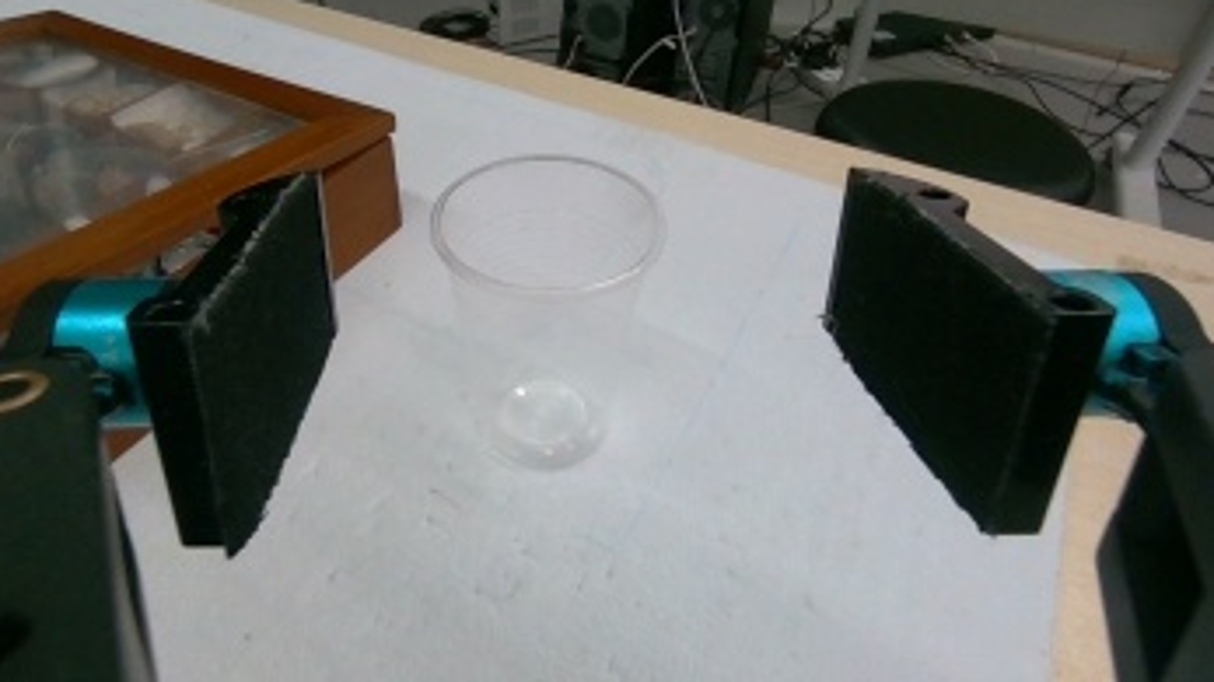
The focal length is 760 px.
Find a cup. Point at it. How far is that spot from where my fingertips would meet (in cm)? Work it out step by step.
Where the fingertips would meet: at (581, 305), depth ≈ 11.2 cm
Cup: at (551, 225), depth ≈ 26.4 cm
Ahead = object depth - fingertip depth = 26.4 - 11.2 = 15.2 cm
Right of the fingertips ≈ 0.1 cm
Down from the fingertips ≈ -1.9 cm
Distance = √(ahead² + right² + down²) = √(15.2² + 0.1² + (-1.9)²) = 15.3 cm
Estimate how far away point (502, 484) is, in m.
0.266
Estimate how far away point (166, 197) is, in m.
0.296
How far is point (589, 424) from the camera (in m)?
0.259
